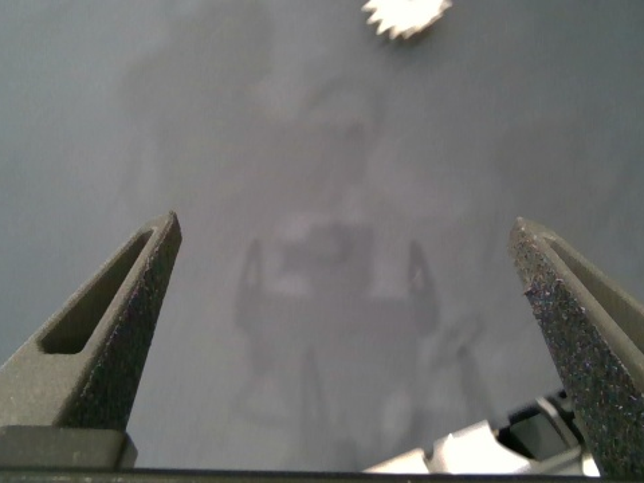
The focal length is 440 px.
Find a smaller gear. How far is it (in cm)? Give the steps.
Pixel: (403, 20)
Opposite edges: (368, 19), (438, 19)
Size in pixels = 438 − 368 = 70 px
Actual size ≈ 4.2 cm
Depth = focal length × actual size / size in pixels = 440 × 4.2 / 70 = 26.4 cm
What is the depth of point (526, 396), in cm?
29.2
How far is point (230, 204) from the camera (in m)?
0.286
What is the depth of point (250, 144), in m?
0.283
